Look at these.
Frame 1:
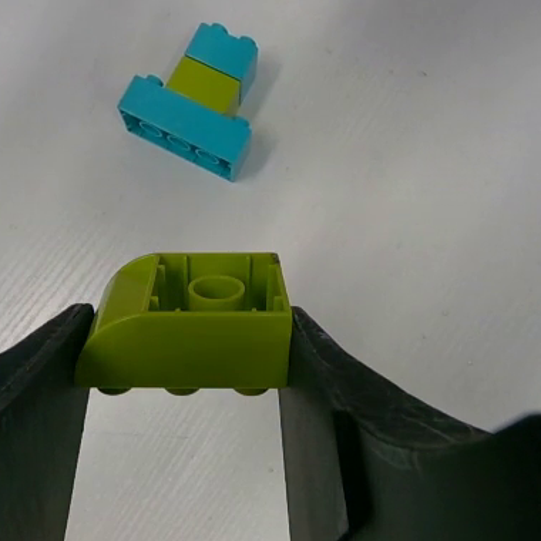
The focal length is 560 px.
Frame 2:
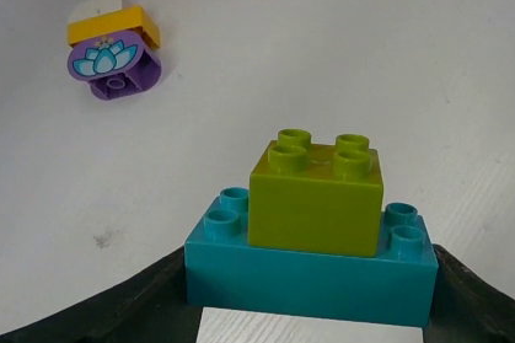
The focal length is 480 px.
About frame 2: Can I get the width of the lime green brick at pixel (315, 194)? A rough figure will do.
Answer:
3 cm
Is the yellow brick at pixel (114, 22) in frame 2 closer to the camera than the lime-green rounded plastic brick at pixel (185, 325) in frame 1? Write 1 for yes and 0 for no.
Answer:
0
